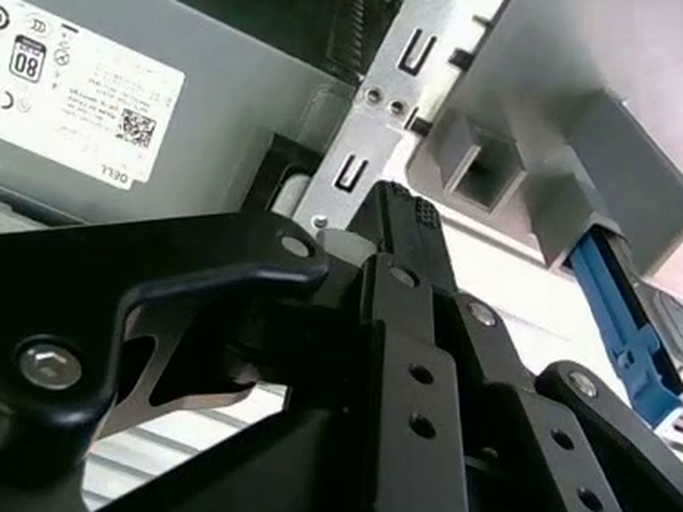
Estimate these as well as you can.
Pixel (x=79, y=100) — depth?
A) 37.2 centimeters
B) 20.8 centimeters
B) 20.8 centimeters

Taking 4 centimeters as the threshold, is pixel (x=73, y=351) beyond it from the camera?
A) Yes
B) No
A) Yes

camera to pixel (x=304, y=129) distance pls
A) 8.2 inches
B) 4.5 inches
A) 8.2 inches

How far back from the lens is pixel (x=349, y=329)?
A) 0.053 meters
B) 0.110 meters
B) 0.110 meters

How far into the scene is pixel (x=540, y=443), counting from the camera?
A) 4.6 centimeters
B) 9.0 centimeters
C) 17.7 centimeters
B) 9.0 centimeters

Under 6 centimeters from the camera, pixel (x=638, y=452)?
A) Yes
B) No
B) No

